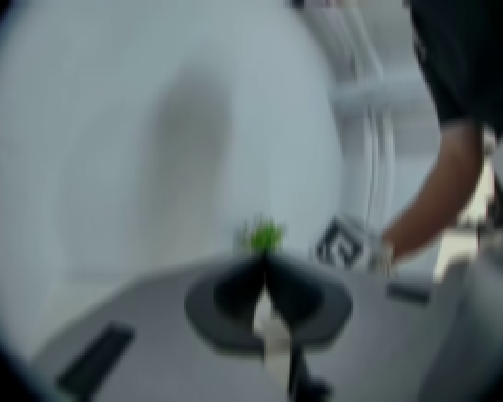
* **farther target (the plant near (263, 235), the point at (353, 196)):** The point at (353, 196).
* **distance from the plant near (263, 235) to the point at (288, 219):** 26.2 cm.
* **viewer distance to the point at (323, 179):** 97.9 cm.
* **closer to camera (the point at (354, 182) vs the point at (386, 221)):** The point at (386, 221).
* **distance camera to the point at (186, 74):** 29.0 cm.
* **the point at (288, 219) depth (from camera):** 71.8 cm.
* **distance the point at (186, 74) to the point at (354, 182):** 169.5 cm.
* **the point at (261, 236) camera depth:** 50.8 cm.
